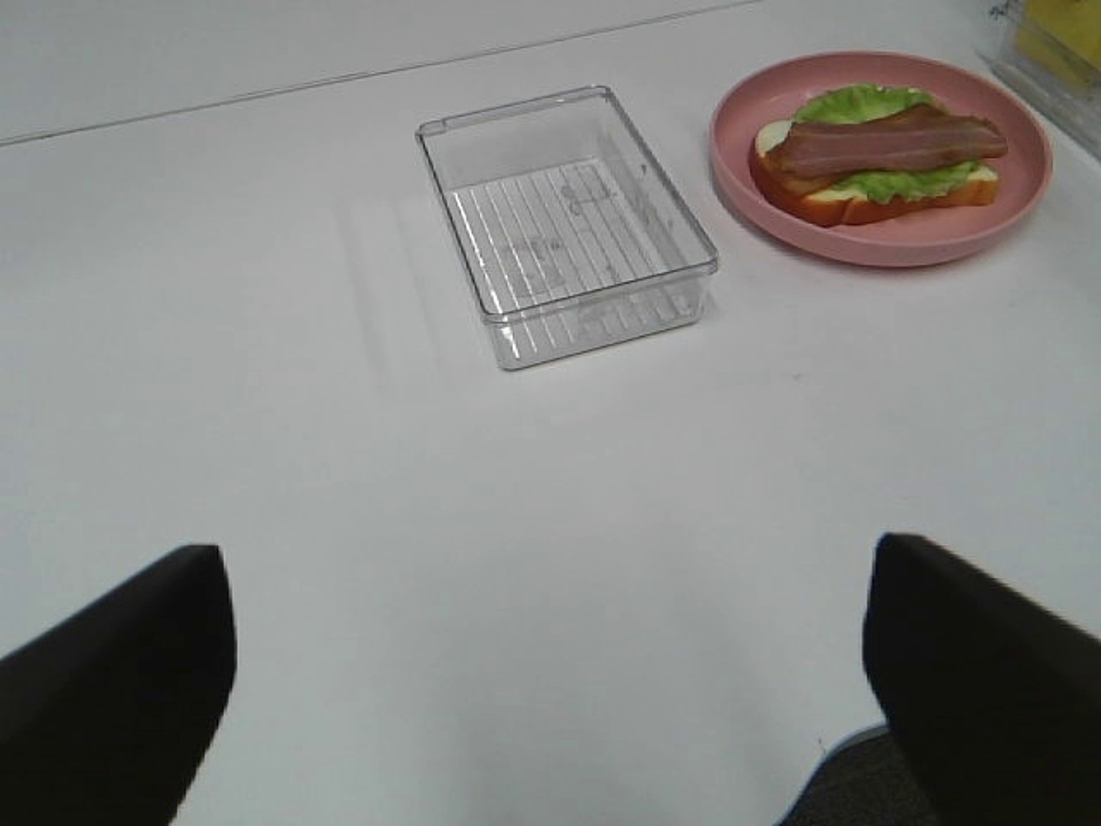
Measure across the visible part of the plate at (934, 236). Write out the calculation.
Real span: about 20.5 cm
Edges: (711, 159), (1050, 159)
Span in pixels = 1050 - 711 = 339 px
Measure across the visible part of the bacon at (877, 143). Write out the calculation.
Real span: about 14.2 cm
Edges: (773, 160), (992, 125)
Span in pixels = sqrt((992 - 773)^2 + (160 - 125)^2) = 222 px
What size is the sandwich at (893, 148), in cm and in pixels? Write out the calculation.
Real span: about 15.5 cm
Edges: (750, 170), (1000, 132)
Span in pixels = sqrt((1000 - 750)^2 + (170 - 132)^2) = 253 px
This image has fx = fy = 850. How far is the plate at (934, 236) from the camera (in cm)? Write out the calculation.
Distance = focal length * real span / span in pixels = 850 * 20.5 / 339 = 51.4 cm
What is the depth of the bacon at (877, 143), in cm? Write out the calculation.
Distance = focal length * real span / span in pixels = 850 * 14.2 / 222 = 54.4 cm
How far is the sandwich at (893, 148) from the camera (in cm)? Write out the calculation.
Distance = focal length * real span / span in pixels = 850 * 15.5 / 253 = 52.1 cm
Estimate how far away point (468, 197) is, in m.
0.58
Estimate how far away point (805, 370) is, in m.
0.47
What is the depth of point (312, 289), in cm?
52.4
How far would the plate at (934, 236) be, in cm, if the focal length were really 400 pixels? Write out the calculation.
Distance = focal length * real span / span in pixels = 400 * 20.5 / 339 = 24.2 cm
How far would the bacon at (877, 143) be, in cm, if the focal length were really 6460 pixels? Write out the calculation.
Distance = focal length * real span / span in pixels = 6460 * 14.2 / 222 = 413.2 cm
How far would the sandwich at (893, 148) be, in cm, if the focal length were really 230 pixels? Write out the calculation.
Distance = focal length * real span / span in pixels = 230 * 15.5 / 253 = 14.1 cm
